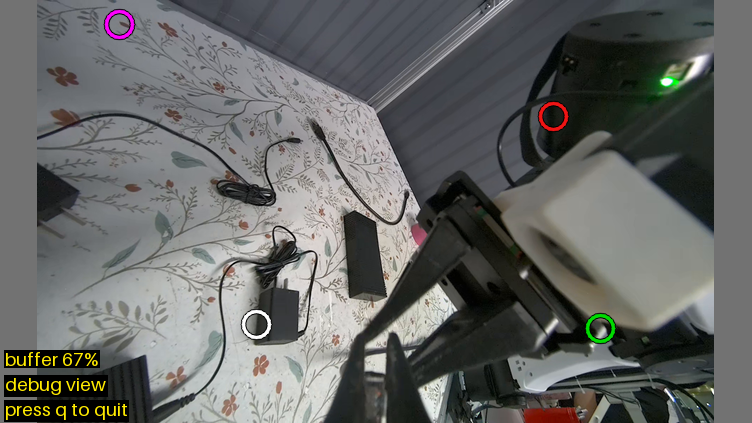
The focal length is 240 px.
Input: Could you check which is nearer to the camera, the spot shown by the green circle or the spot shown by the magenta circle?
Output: the spot shown by the green circle
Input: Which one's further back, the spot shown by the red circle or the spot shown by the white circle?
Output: the spot shown by the white circle
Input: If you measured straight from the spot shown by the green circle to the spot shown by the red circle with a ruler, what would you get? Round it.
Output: 4 inches
